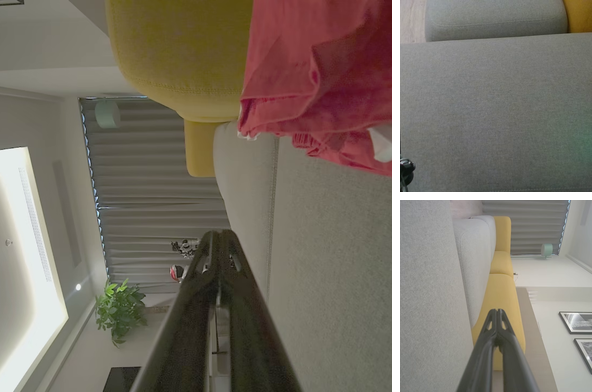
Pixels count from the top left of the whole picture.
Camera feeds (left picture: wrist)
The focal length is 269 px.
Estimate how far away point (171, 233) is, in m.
4.124
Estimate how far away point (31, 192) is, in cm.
287.8
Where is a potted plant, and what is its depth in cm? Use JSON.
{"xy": [120, 310], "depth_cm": 348.3}
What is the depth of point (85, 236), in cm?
402.4
